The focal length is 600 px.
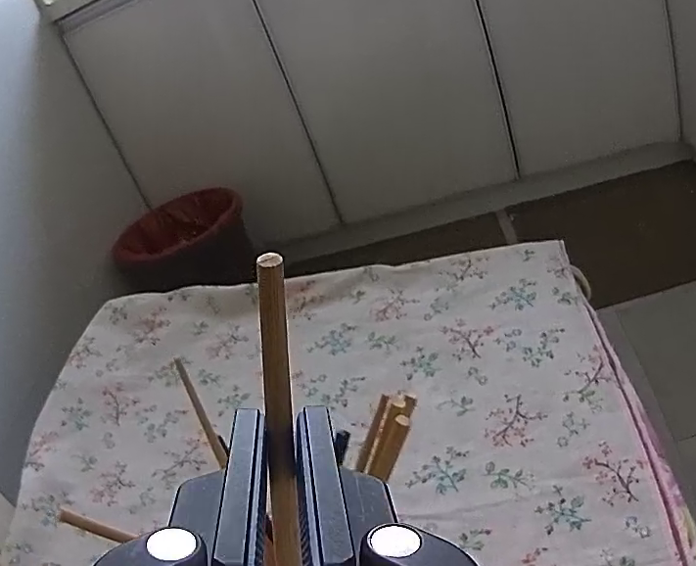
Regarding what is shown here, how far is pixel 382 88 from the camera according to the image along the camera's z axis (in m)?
1.125

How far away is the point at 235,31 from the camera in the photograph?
3.462ft

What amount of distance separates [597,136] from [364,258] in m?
0.575

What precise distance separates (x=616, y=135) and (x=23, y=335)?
1.193m

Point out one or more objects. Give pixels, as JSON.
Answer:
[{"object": "red bin", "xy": [183, 225]}]

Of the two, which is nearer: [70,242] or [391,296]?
[391,296]

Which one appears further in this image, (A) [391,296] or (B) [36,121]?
(B) [36,121]

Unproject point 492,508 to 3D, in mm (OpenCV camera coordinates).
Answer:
(115, 174, 436)

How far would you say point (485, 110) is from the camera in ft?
3.777

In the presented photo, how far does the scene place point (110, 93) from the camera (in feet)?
3.672

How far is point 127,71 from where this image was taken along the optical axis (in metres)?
1.094

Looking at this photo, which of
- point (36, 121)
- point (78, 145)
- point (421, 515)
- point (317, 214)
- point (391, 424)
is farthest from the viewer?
point (317, 214)

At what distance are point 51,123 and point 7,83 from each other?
0.127 meters

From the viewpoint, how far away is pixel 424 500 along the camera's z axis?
46.2 cm

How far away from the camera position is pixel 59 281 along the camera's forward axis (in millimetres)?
913

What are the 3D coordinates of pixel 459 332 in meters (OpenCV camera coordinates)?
(0.112, 0.050, 0.599)

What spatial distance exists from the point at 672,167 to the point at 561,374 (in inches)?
38.27

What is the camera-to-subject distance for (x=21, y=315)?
798 mm
